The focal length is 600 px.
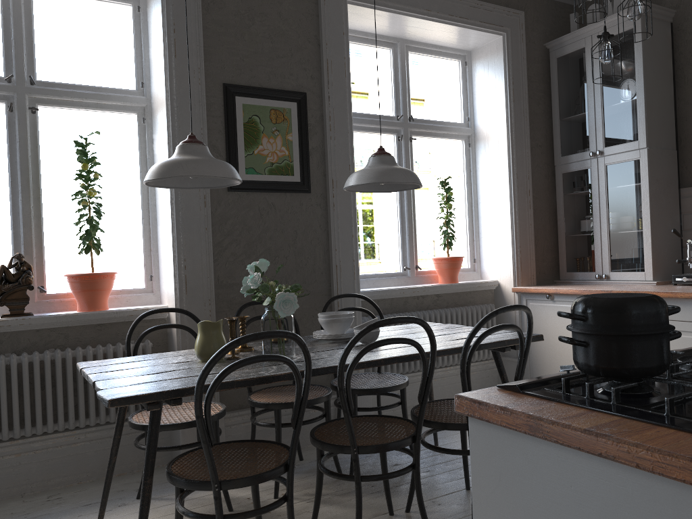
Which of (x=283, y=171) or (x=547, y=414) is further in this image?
(x=283, y=171)

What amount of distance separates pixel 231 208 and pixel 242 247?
232mm

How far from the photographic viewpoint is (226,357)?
8.36ft

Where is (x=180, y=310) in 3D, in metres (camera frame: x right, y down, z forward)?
(-0.99, 0.26, 3.10)

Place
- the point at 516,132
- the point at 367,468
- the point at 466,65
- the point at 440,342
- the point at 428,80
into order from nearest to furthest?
the point at 440,342 → the point at 367,468 → the point at 516,132 → the point at 466,65 → the point at 428,80

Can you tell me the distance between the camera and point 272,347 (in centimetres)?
236

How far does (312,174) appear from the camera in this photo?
12.1 ft

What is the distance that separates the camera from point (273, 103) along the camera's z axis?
140 inches

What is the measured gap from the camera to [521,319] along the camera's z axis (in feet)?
14.7

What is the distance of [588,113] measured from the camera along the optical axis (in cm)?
443

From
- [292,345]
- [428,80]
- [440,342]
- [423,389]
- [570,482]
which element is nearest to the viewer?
[570,482]

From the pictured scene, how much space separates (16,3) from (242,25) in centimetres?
119

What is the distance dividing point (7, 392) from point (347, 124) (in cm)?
240

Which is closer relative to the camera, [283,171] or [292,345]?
[292,345]

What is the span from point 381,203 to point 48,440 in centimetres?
610

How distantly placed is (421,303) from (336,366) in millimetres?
2179

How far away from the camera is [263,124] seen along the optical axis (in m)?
3.53

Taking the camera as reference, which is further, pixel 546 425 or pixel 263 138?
pixel 263 138

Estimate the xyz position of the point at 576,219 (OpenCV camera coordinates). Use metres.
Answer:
(1.57, -0.31, 4.58)

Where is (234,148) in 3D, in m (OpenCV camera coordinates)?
(-0.79, -0.64, 3.43)

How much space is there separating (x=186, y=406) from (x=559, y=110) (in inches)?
138

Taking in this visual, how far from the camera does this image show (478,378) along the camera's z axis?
4609 mm

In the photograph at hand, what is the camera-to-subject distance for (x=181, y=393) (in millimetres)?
1955
